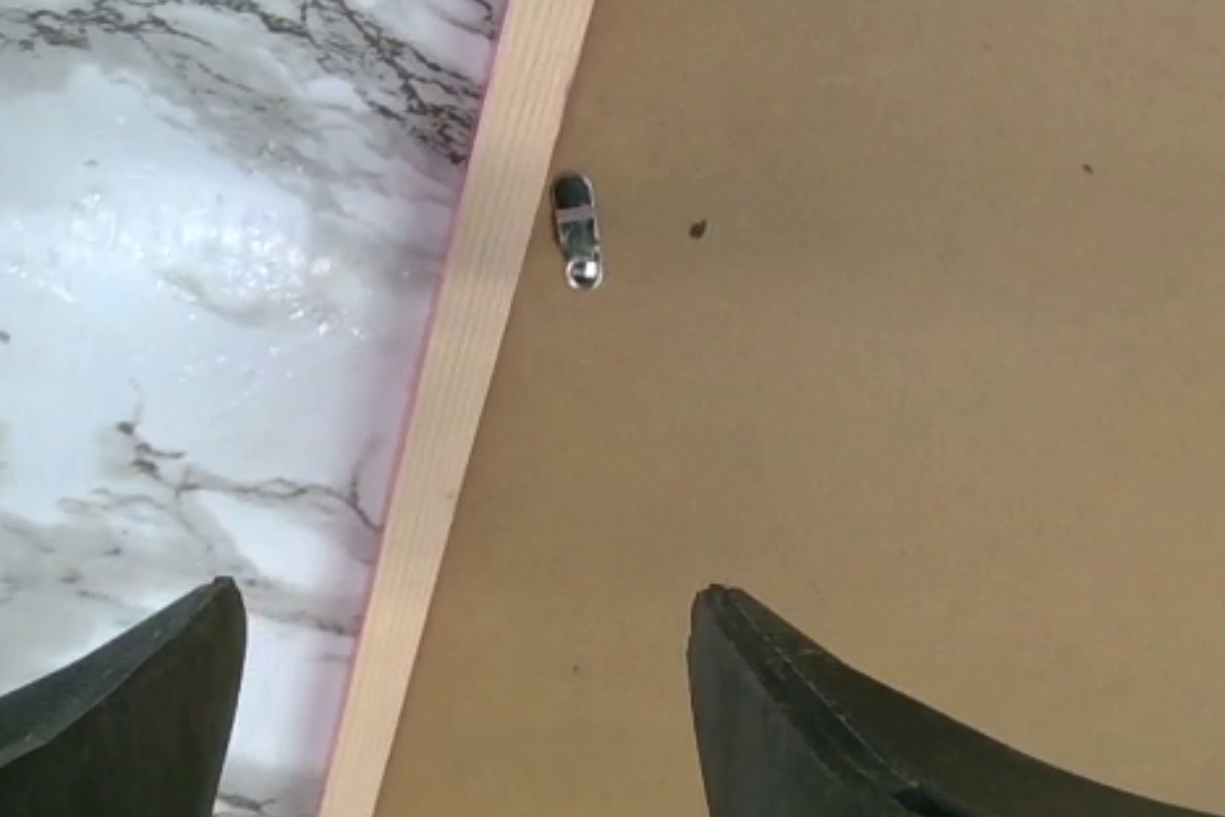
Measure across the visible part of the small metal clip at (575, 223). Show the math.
Physical size ≈ 2.4 cm
Endpoints: (569, 173), (584, 290)
Size in the image = sqrt((584 - 569)^2 + (290 - 173)^2) = 118 px
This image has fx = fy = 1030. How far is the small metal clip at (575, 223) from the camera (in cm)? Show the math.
Distance = focal length * physical size / size in the image = 1030 * 2.4 / 118 = 20.9 cm
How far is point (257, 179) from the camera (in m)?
0.204
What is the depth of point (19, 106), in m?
0.195
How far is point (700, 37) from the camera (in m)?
0.193
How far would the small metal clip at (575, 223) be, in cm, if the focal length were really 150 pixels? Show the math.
Distance = focal length * physical size / size in the image = 150 * 2.4 / 118 = 3.1 cm
